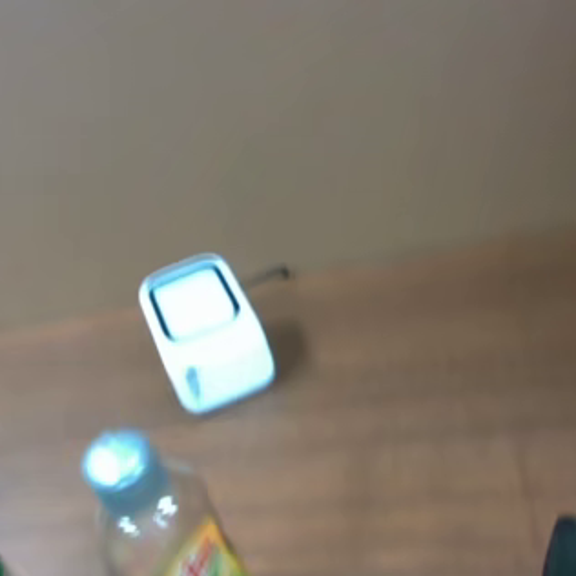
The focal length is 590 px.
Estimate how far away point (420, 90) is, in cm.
56.1
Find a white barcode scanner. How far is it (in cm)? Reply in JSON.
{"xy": [206, 330], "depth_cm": 52.0}
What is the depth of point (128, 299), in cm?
73.9
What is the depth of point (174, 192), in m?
0.649
